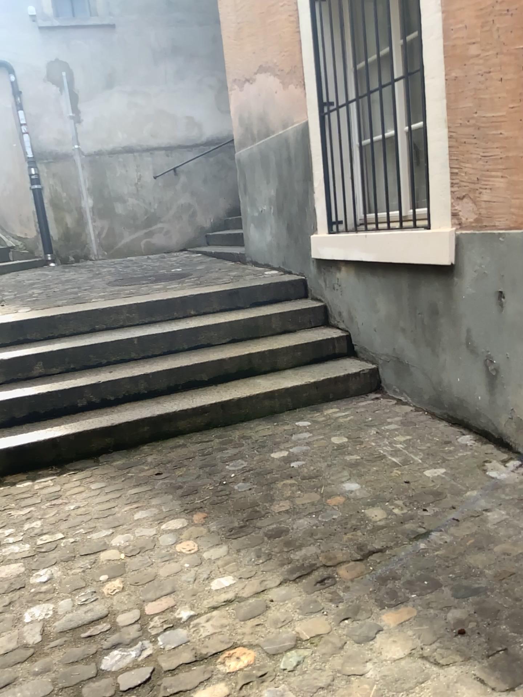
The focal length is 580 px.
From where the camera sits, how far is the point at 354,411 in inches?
123

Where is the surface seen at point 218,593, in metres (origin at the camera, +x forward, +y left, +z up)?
(1.71, 0.13, -0.75)

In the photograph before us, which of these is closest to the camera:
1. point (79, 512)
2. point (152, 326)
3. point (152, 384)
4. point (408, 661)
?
point (408, 661)

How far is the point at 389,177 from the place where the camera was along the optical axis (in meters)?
3.38

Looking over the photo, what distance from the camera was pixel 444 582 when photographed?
1649 mm

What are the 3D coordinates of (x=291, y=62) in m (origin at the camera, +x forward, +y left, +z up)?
(4.02, -0.22, 1.94)

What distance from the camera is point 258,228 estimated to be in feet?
16.0

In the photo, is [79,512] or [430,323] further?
[430,323]

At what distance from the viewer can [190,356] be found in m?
3.52

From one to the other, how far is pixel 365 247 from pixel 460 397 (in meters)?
0.96

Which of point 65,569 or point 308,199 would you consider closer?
point 65,569

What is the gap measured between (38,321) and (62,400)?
755 millimetres

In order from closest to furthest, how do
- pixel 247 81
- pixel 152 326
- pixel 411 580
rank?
pixel 411 580 → pixel 152 326 → pixel 247 81

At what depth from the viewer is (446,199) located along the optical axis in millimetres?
2578

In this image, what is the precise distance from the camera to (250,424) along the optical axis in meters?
3.08

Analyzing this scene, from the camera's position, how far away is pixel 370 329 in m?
3.47

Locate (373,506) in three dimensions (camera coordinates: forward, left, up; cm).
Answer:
(212, -41, -61)

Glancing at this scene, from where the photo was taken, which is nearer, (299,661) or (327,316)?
(299,661)

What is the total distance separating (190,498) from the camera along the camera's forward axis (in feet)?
7.68

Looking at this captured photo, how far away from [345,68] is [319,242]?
42.7 inches

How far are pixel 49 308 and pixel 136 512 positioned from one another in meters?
2.02

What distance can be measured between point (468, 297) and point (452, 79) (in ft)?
2.98

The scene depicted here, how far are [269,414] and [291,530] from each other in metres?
1.23
